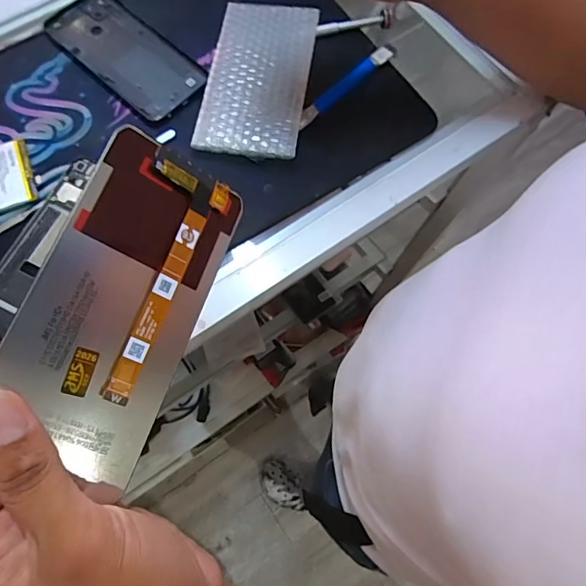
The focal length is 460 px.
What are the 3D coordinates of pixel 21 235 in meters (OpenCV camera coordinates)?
(-0.223, -0.047, 0.362)

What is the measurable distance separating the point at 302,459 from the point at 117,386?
1217mm

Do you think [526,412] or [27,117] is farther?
[27,117]

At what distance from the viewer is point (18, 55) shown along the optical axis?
0.42 metres

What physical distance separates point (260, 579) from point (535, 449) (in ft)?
4.14

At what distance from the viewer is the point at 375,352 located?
1.201ft

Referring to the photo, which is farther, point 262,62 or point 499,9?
point 262,62

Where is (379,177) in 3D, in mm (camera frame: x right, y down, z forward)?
(73, -100, 409)

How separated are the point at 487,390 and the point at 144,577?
159 millimetres

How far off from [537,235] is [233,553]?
4.122 feet

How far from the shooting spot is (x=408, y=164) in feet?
1.37

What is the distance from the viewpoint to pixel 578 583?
15.8 centimetres

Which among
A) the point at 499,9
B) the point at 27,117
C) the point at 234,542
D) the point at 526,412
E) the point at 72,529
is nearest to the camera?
the point at 72,529

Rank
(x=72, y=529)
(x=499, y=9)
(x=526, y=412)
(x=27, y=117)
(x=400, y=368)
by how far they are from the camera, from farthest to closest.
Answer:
(x=27, y=117) → (x=499, y=9) → (x=400, y=368) → (x=526, y=412) → (x=72, y=529)

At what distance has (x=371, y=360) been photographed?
36.2cm

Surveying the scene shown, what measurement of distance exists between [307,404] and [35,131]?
109.2 centimetres

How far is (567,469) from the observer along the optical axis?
0.17m

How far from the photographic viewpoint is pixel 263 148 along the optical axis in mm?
388

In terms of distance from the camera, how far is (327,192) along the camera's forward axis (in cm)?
40.0

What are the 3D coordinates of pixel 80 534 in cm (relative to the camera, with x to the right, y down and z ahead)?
(-7.4, 8.4, 15.4)

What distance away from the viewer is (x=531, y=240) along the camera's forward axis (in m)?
0.25

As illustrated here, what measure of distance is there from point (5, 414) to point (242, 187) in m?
0.28

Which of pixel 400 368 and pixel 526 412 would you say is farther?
pixel 400 368
